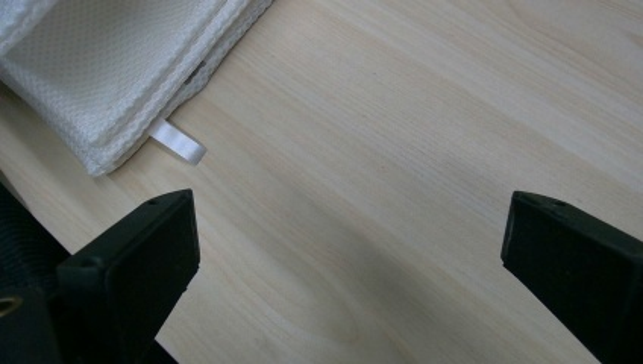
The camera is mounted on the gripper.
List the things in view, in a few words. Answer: Cloth, tag, wooden surface, black gripper fingers
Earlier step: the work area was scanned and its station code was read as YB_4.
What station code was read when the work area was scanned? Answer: The station code was YB_4.
How far does the camera sit from the small white tag at x=178, y=141, in cm? Answer: 17.5 cm
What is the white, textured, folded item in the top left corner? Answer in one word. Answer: Cloth
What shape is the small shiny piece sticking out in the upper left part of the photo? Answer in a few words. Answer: A narrow rectangle
